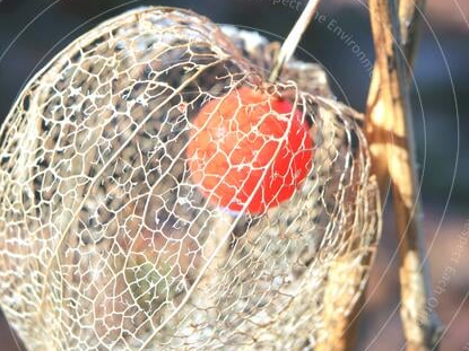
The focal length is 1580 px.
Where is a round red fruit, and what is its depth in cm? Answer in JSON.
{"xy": [249, 150], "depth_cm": 18.1}
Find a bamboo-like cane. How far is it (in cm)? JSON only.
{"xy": [405, 205], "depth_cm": 18.4}
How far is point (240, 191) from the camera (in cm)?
18.1
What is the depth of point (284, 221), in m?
0.187
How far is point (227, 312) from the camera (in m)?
0.183
